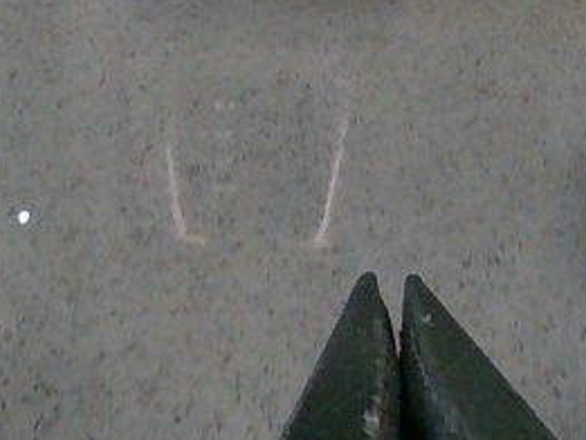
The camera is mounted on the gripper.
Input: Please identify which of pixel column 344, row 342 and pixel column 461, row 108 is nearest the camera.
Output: pixel column 344, row 342
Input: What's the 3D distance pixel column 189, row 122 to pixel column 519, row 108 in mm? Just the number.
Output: 147
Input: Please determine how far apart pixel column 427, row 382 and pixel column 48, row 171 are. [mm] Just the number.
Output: 294
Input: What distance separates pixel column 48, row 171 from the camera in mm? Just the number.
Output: 354
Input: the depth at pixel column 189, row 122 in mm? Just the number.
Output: 381
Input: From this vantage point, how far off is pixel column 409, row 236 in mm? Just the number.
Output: 335
